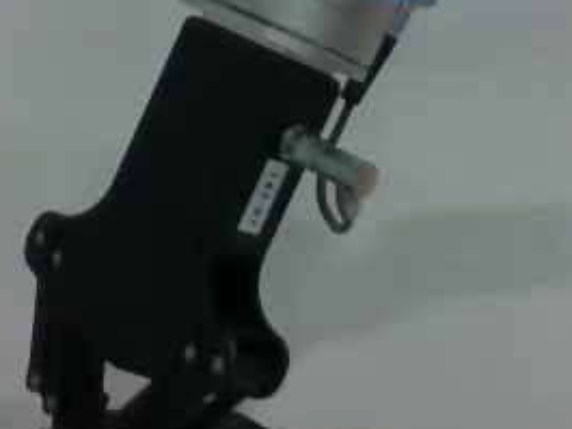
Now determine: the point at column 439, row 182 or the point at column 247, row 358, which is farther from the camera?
point at column 439, row 182
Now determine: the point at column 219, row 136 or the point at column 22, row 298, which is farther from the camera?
point at column 22, row 298
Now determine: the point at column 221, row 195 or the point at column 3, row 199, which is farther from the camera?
point at column 3, row 199
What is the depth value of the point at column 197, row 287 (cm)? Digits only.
35.3
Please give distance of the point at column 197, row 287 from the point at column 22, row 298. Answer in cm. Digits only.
21.2
